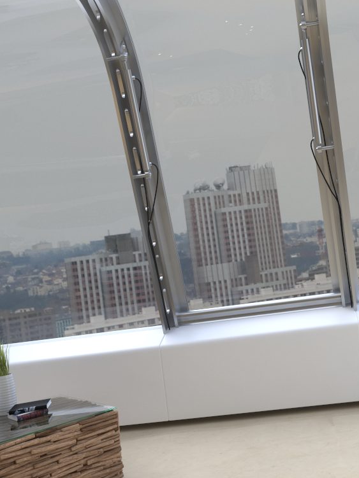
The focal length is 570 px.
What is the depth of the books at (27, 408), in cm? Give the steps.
Opposite edges: (8, 411), (50, 404)
Physical span ≈ 26.8 cm
Span in pixels = sqrt((50 - 8)^2 + (411 - 404)^2) = 43 px
Distance = focal length * physical span / span in pixels = 570 * 26.8 / 43 = 355.3 cm
